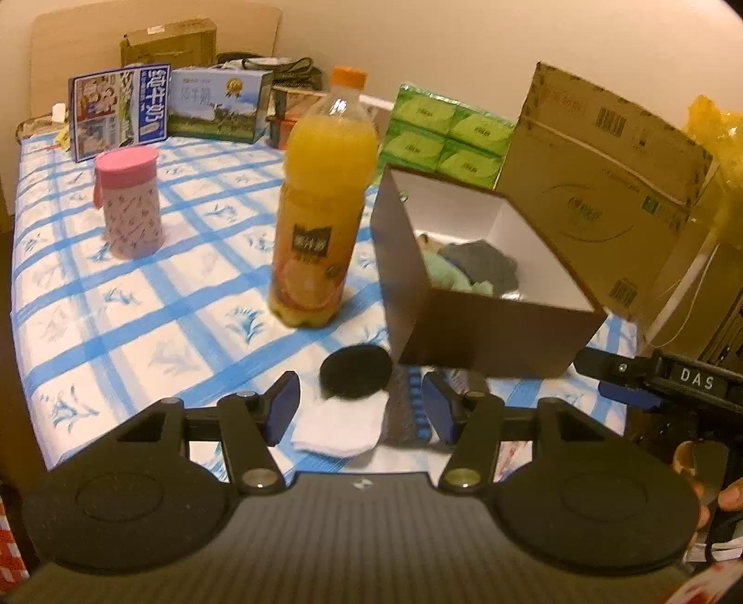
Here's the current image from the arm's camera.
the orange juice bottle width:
3.1 inches.
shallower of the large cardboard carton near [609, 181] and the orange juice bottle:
The orange juice bottle.
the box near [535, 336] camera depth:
13.4 inches.
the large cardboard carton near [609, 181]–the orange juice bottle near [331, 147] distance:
21.5 inches.
